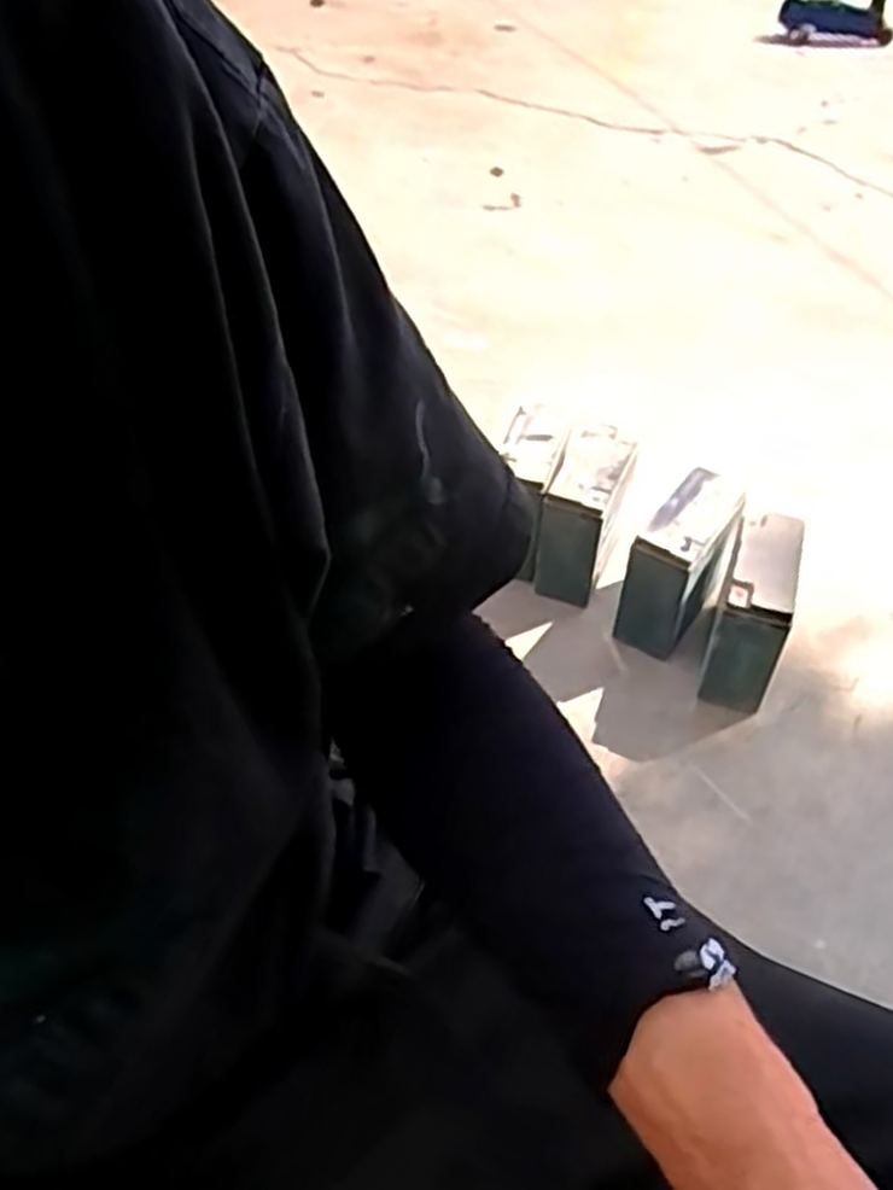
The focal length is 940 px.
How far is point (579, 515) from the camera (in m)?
1.19
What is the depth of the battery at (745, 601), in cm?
112.1
